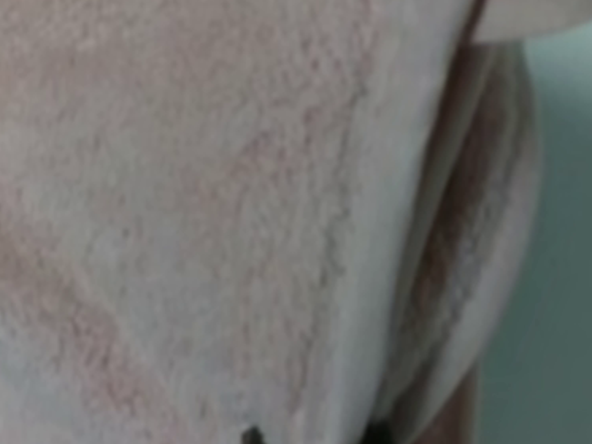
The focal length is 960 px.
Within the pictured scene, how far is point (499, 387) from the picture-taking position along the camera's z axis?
0.741 feet

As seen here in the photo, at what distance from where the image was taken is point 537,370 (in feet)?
0.737

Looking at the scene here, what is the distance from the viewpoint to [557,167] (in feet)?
0.721

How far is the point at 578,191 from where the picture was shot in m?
0.220

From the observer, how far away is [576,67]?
8.52 inches

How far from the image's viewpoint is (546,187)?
220 millimetres

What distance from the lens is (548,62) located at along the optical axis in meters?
0.217

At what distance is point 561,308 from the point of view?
0.223 m

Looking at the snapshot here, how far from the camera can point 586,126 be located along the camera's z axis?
8.58 inches
